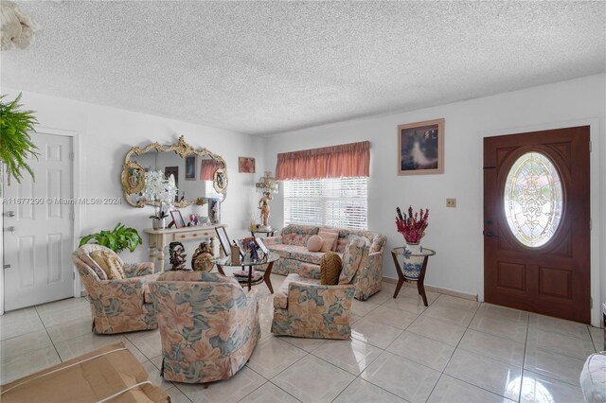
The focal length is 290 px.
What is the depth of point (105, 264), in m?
2.94
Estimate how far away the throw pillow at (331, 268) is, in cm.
279.9
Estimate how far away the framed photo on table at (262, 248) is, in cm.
358.9
